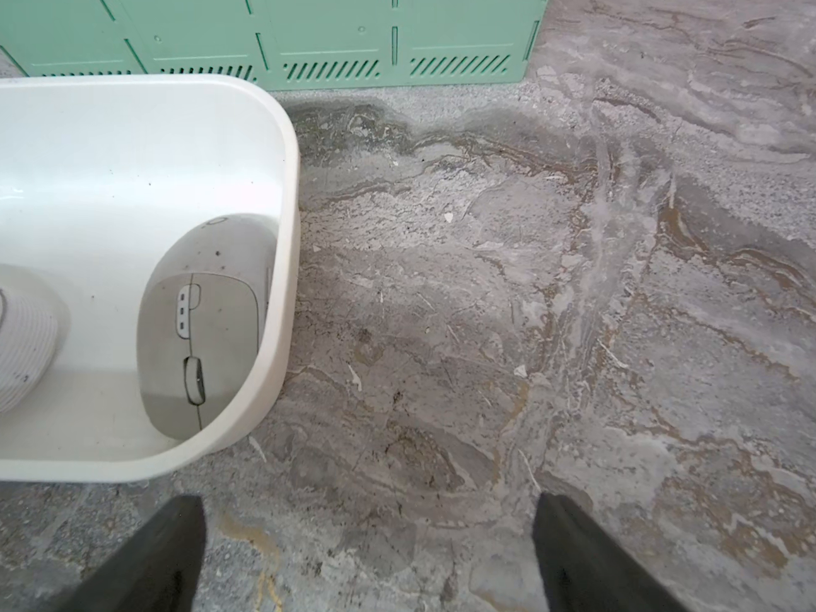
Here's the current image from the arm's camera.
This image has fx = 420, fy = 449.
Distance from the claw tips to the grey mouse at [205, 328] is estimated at 12.1 cm.
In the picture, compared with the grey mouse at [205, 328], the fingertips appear lower.
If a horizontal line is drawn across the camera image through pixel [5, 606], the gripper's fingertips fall above it.
